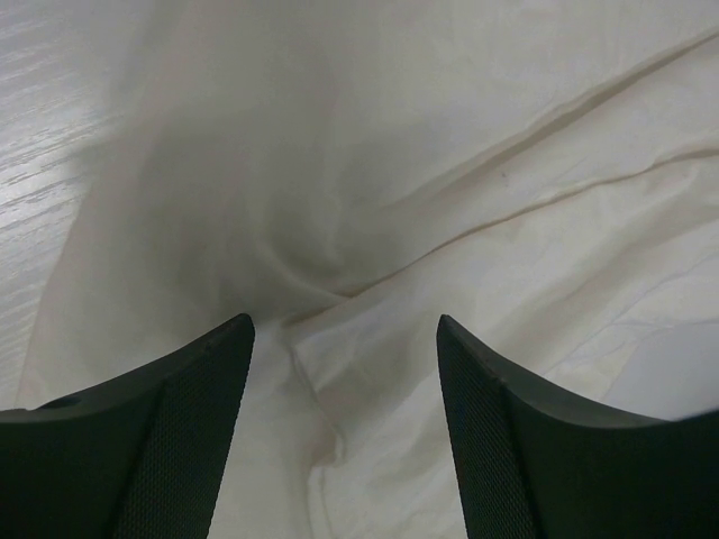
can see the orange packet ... False.
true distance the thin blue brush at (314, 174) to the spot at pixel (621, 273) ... Thin blue brush not visible.
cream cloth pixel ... (472, 202)
